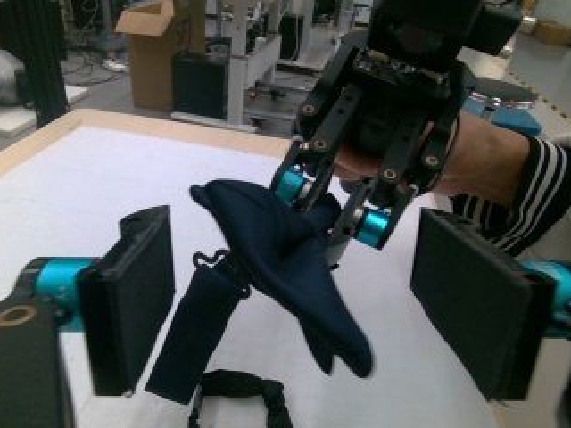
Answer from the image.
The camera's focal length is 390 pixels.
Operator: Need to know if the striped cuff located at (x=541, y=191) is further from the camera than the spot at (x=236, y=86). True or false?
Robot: False
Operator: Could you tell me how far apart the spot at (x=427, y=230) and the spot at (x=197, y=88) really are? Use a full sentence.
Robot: Going straight from the spot at (x=427, y=230) to the spot at (x=197, y=88) covers 2.16 metres.
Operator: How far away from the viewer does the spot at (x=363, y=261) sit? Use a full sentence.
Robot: The depth at the spot at (x=363, y=261) is 0.39 metres.
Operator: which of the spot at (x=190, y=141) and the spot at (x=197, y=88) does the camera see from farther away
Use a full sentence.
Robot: Comparing the spot at (x=197, y=88) and the spot at (x=190, y=141), the more distant object is the spot at (x=197, y=88).
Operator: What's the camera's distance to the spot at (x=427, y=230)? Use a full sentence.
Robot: Measured from the camera, the spot at (x=427, y=230) is 0.11 metres away.
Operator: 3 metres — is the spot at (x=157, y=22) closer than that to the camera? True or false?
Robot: True
